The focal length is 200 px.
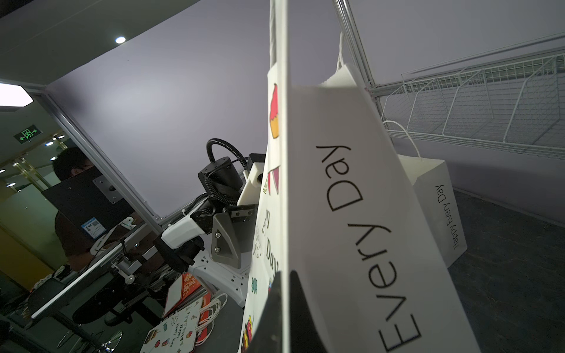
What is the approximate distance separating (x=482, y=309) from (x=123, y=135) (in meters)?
1.103

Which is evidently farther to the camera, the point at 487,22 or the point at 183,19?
the point at 183,19

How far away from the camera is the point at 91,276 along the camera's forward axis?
0.721 metres

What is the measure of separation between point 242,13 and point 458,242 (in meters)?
0.928

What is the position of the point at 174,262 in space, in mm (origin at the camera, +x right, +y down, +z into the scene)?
(-290, 226, 525)

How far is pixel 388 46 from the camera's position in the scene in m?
0.673

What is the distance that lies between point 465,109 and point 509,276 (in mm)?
390

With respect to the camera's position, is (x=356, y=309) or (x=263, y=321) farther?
(x=356, y=309)

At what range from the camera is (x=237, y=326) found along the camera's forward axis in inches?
27.30

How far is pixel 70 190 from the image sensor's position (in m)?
0.714

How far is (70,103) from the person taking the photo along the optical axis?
2.089 feet

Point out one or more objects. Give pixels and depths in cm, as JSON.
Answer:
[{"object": "monitor", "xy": [79, 201], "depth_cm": 73.0}]

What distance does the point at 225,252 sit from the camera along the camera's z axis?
0.289 meters

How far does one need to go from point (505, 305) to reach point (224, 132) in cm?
88.1

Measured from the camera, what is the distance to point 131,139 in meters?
0.703

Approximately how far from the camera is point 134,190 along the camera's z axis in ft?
2.440

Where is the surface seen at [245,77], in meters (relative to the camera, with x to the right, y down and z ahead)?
(-0.143, -0.328, 0.741)
